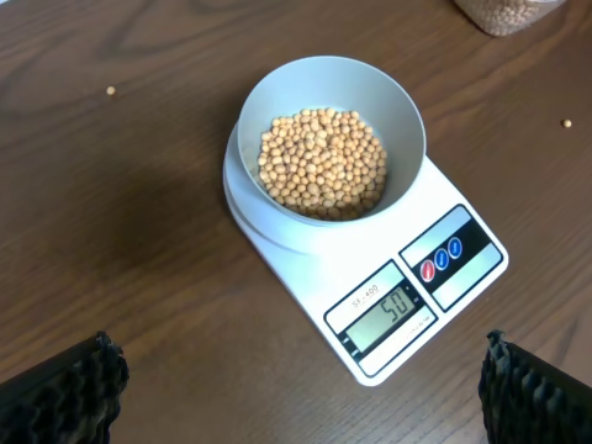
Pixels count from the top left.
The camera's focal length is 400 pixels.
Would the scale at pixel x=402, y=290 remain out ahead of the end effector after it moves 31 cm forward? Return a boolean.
false

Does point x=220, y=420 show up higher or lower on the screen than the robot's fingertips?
Point x=220, y=420 is lower in the photo.

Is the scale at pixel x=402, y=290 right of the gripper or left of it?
Right, judging by the image.

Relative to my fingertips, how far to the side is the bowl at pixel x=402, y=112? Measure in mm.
Maybe 66 mm to the right.

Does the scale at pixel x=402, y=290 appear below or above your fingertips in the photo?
In the photo, the scale at pixel x=402, y=290 is above the fingertips.

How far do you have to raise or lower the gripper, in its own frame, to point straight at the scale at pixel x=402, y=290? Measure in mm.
Shift 100 mm down.

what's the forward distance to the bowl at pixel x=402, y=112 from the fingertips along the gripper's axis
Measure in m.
Close to 0.206 m.

